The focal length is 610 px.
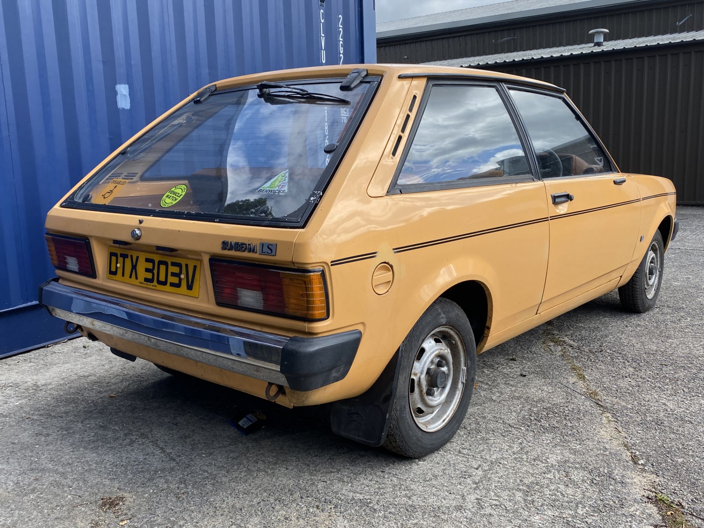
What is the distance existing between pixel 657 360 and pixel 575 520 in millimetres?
1976

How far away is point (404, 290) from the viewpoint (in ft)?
7.62

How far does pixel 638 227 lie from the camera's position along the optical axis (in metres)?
4.25

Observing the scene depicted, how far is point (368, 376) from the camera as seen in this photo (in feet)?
7.48

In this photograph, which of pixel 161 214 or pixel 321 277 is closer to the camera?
pixel 321 277

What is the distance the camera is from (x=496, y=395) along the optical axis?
3.31 metres

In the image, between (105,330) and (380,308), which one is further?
(105,330)

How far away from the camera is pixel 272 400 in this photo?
7.32ft

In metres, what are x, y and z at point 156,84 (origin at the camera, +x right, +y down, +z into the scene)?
(-1.57, -1.44, 4.86)

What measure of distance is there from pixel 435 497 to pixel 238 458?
2.90 feet

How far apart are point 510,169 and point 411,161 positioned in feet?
2.59

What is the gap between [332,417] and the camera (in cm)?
247

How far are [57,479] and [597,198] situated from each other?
3.19 m

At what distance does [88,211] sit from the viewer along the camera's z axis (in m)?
2.72

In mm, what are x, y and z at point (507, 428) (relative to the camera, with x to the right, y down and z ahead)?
(749, 795, 2922)

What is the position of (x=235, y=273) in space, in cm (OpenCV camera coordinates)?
(-42, 4, 219)

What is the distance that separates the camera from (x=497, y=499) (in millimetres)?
2340

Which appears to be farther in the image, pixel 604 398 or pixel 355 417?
pixel 604 398

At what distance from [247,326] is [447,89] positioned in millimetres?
1434

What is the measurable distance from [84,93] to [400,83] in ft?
9.36

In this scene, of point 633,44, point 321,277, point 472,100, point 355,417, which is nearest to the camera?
point 321,277

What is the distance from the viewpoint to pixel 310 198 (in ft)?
7.08

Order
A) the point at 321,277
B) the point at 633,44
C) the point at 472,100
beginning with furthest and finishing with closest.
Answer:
the point at 633,44, the point at 472,100, the point at 321,277
